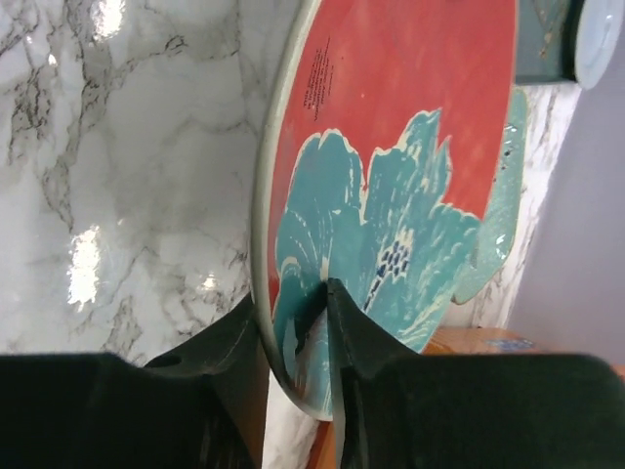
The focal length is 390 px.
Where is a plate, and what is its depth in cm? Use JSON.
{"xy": [495, 236], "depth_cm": 44.8}
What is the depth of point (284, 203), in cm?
11.0
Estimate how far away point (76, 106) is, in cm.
18.9
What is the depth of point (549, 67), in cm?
47.3
